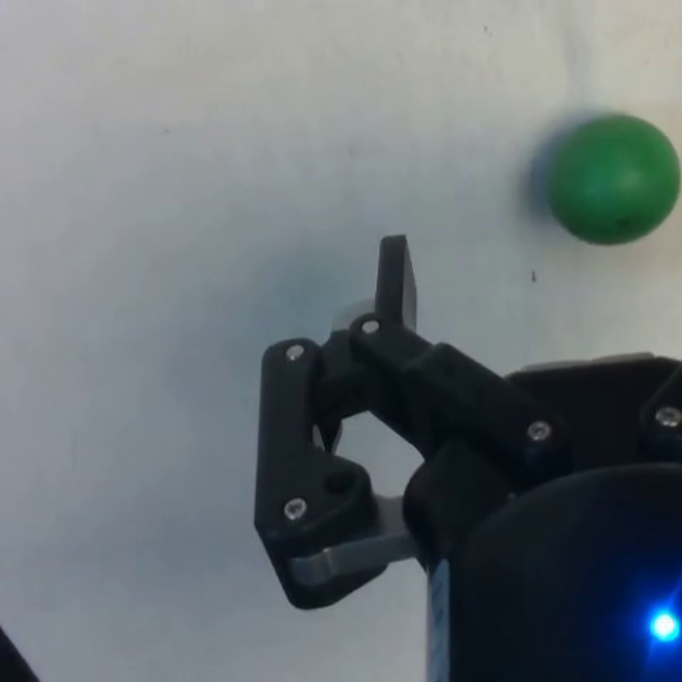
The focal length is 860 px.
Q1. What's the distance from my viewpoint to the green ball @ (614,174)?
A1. ~0.276m.

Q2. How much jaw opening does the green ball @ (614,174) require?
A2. ~0.042m.

